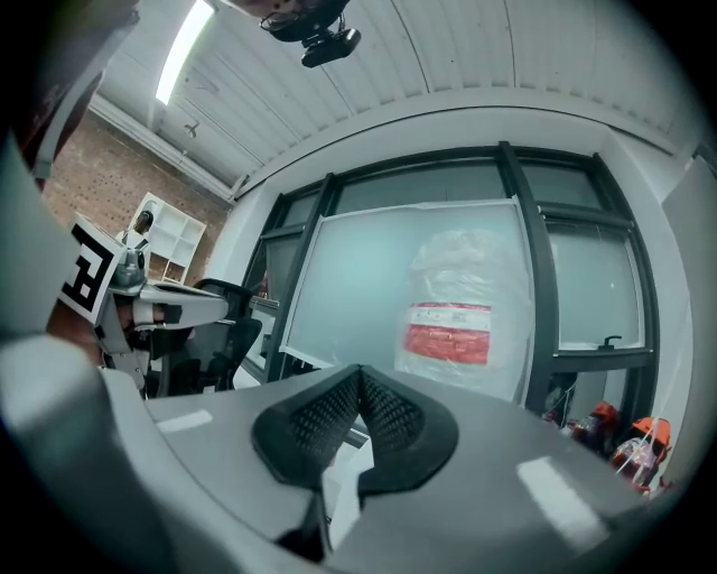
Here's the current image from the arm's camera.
The camera is separated from the point at x=273, y=306 by 1.40 m.
The camera is separated from the point at x=465, y=155 by 1.07 m.
Measured from the camera, the point at x=408, y=128 is 1.05 m away.
Comparing how far the point at x=272, y=219 and the point at x=365, y=176 are from the camera, the nearer is the point at x=365, y=176.
The point at x=343, y=259 appears at a camera distance of 1.30 m.
The point at x=485, y=221 has a depth from the camera of 0.88 m.
